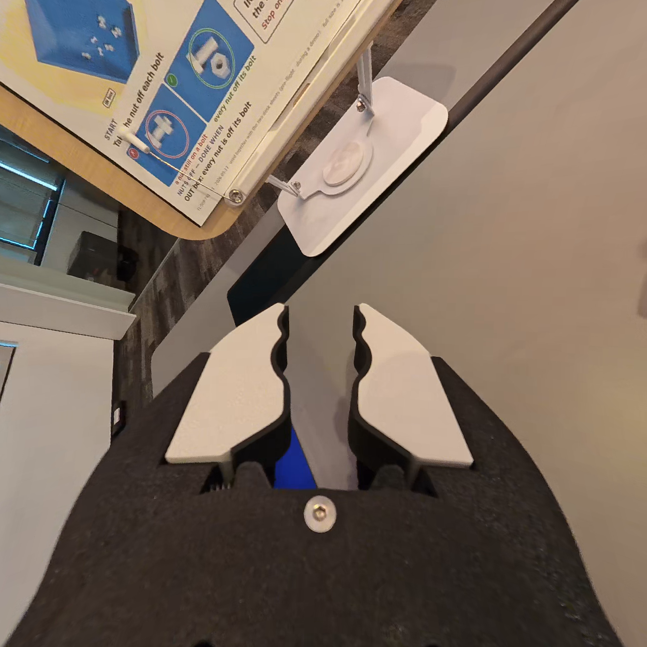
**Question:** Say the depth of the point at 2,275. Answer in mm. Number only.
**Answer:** 2365

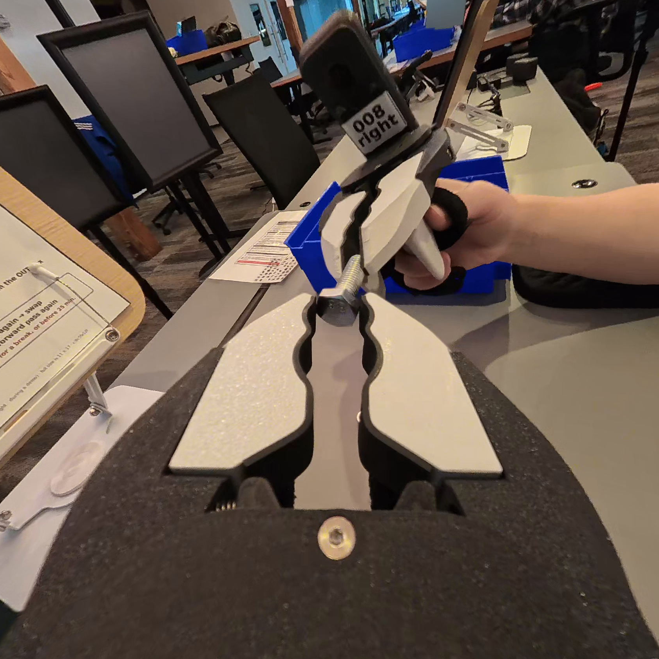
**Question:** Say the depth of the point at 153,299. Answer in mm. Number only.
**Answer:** 1103

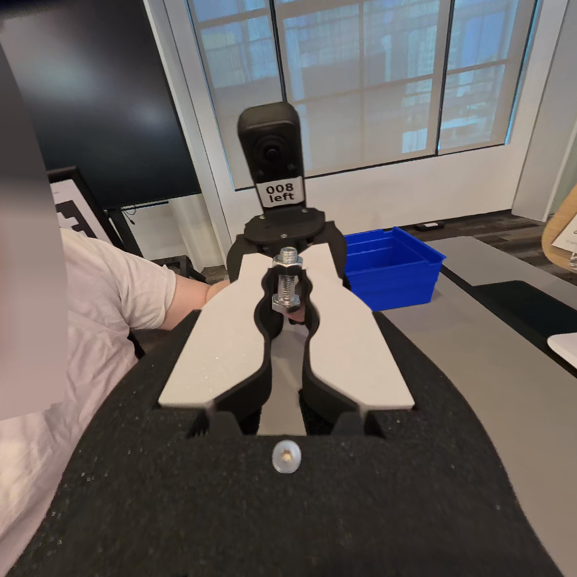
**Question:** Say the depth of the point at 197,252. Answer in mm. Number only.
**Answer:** 2812

